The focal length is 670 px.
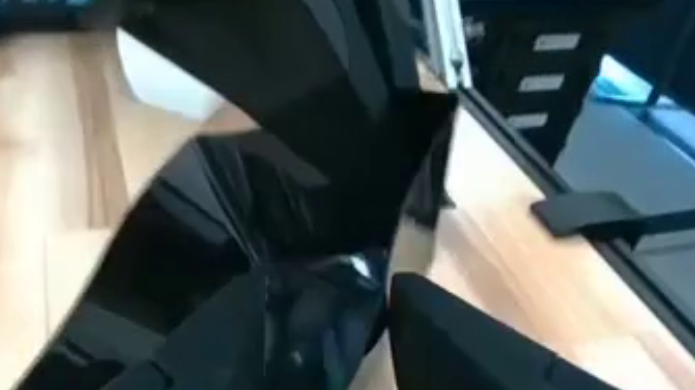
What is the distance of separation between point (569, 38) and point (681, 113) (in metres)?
2.00

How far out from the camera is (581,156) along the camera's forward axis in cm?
216.7

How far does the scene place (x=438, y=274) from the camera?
1.100 feet

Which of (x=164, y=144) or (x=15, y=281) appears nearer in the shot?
(x=15, y=281)

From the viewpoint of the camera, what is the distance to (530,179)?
0.42 metres

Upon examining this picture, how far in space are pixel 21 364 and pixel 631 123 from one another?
2415 millimetres

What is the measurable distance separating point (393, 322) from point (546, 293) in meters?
0.25

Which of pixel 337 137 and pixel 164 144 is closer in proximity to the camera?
pixel 337 137

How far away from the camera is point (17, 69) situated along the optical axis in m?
0.42

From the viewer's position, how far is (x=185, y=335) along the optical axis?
8.0cm

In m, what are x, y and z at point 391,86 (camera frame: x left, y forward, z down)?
(-0.009, 0.142, -0.023)

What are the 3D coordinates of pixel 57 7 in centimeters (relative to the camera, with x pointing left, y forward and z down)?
(20.9, 46.0, -13.5)

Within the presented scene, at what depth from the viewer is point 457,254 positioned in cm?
35.0

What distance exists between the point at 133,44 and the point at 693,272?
69.18 inches

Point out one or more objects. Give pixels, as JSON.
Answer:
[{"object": "plate", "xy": [316, 299]}]

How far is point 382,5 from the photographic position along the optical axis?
141 mm

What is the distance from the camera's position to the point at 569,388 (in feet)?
0.23

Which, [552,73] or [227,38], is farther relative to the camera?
[552,73]
